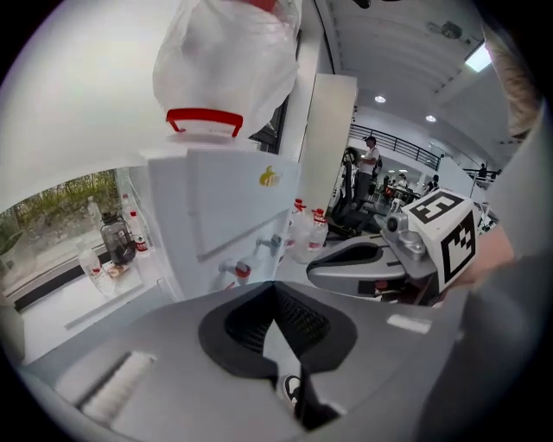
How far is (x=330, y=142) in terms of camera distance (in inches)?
41.96

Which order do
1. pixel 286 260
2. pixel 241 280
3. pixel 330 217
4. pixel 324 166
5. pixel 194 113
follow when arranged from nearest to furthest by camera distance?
pixel 194 113 < pixel 241 280 < pixel 286 260 < pixel 324 166 < pixel 330 217

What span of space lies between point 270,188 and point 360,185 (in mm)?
2864

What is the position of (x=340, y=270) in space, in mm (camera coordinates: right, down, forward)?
(69, 54, 123)

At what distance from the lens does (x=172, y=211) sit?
0.09 m

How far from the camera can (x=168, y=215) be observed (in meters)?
0.09

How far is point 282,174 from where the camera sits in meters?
0.22

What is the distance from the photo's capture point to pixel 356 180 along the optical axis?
240.6 centimetres

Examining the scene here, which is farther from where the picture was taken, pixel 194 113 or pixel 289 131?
pixel 289 131

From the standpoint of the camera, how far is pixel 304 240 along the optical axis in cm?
109.9

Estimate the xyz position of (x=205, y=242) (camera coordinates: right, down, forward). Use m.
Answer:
(-0.074, 0.024, 0.129)

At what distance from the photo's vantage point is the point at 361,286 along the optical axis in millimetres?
110

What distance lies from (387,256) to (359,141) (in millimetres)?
8250

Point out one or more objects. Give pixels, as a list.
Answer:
- dark jar [117, 242]

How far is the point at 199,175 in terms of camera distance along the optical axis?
0.10 m

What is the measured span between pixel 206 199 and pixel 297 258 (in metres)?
1.01

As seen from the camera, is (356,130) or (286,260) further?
(356,130)

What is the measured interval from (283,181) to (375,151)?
2.94 m
